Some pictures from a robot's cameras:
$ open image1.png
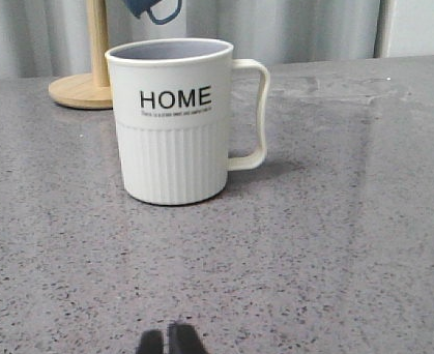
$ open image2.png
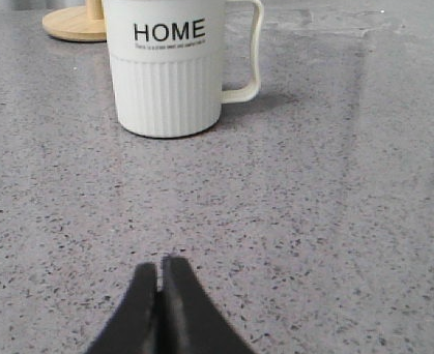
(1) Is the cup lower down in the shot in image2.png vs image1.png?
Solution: no
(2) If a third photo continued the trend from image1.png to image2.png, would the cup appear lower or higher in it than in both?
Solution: higher
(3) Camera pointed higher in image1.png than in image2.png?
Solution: yes
